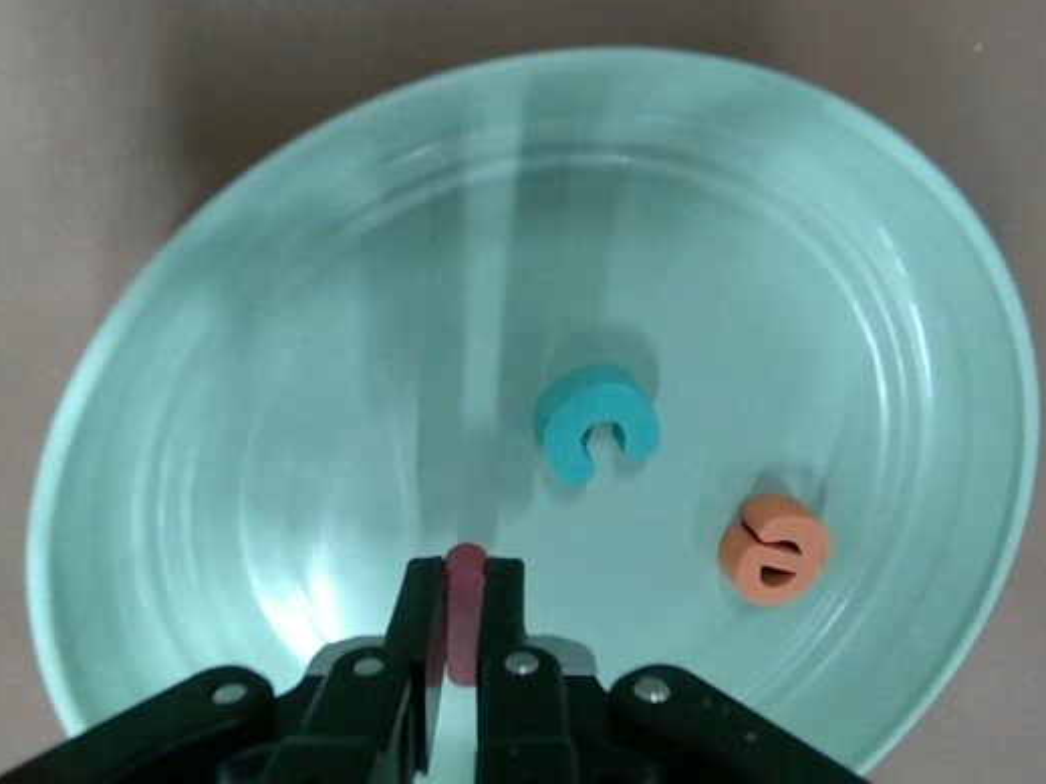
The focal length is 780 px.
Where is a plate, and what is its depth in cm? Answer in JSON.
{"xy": [297, 410], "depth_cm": 15.1}
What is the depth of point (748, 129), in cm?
13.4
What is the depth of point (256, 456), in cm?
15.1
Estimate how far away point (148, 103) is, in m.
0.133
